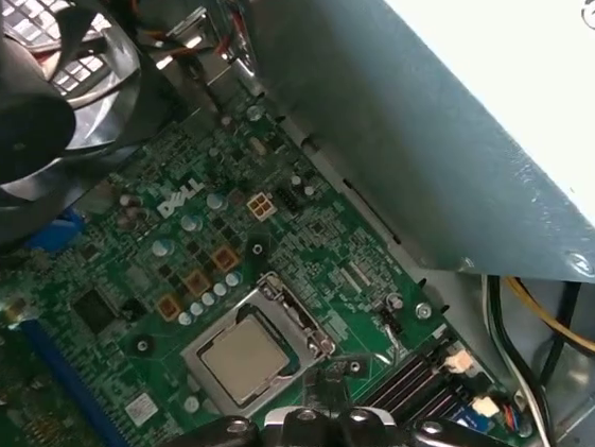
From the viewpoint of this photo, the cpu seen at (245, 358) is 8.0 inches away.
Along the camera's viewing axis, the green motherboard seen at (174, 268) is 8.4 inches out.
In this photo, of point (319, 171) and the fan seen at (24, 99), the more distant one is point (319, 171).
